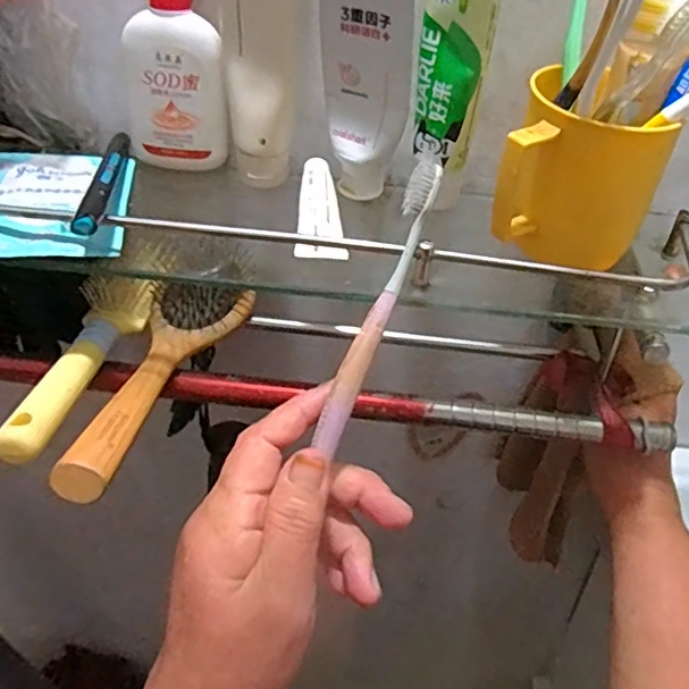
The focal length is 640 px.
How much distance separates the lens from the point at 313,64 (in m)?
0.360

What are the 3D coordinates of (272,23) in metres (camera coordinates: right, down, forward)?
(-0.039, -0.178, 0.335)

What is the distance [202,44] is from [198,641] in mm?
305

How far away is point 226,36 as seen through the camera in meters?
0.356

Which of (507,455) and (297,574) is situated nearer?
(297,574)

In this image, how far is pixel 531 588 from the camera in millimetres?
794

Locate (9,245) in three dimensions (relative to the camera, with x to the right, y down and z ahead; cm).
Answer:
(-16.9, -5.3, 34.1)

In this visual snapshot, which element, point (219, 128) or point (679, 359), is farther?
point (679, 359)

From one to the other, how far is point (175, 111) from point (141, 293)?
11.8 centimetres

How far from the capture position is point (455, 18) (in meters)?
0.317

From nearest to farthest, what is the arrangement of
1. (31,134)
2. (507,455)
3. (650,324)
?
(650,324) < (31,134) < (507,455)

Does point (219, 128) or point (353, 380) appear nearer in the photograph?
point (353, 380)

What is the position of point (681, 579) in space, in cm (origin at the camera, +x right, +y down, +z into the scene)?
(19.9, 13.5, 38.3)

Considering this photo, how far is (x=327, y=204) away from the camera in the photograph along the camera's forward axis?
37.0 centimetres

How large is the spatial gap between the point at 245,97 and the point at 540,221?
188 millimetres

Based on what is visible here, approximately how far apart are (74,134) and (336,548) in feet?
1.022

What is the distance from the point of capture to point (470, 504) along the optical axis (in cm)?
68.5

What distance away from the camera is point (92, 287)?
1.398ft

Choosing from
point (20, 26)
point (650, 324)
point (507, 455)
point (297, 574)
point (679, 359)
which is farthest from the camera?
point (507, 455)

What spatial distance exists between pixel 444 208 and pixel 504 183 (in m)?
0.097

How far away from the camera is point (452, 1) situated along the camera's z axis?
31.3 cm

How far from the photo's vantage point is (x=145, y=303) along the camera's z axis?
1.410ft

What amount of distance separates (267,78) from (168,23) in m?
0.065
